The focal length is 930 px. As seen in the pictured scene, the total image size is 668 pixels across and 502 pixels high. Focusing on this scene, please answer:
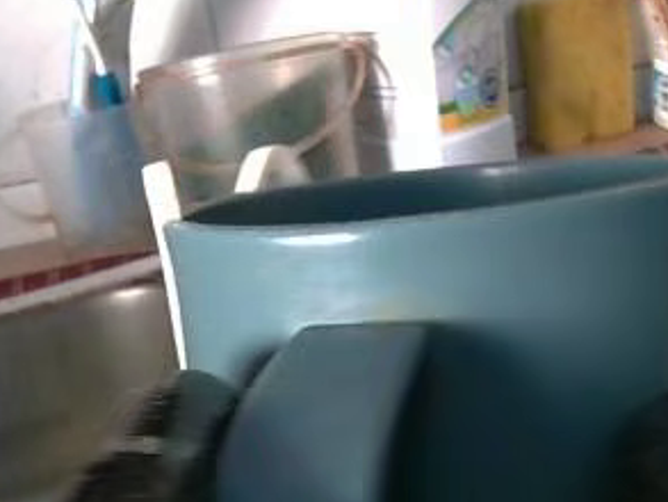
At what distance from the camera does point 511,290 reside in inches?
3.88

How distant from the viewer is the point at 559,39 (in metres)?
0.566

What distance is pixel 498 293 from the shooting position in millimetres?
98

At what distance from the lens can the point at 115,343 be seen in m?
0.508

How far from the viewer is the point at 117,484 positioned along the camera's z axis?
0.252 feet

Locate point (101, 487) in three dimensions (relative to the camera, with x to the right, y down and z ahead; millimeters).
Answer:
(-20, 20, 77)

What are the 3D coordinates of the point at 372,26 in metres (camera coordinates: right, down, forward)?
(0.021, -0.118, 0.502)

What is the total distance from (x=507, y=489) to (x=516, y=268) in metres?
0.025

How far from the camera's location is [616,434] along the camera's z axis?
0.334 ft

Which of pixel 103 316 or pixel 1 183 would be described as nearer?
pixel 103 316

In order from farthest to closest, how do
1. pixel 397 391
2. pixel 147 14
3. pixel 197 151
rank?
pixel 147 14 > pixel 197 151 > pixel 397 391

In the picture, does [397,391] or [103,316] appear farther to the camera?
[103,316]

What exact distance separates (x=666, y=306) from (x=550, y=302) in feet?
0.052

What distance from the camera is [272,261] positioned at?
10.5 cm

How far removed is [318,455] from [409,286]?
0.98 inches

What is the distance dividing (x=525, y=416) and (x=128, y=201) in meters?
0.443

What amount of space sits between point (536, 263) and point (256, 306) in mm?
33

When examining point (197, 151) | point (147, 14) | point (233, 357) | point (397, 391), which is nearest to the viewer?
point (397, 391)

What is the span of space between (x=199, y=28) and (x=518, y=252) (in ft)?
1.620

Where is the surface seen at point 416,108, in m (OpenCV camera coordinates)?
(0.044, -0.075, 0.500)

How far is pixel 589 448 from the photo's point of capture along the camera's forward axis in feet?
0.332

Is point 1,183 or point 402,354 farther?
point 1,183

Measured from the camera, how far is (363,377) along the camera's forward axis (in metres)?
0.090
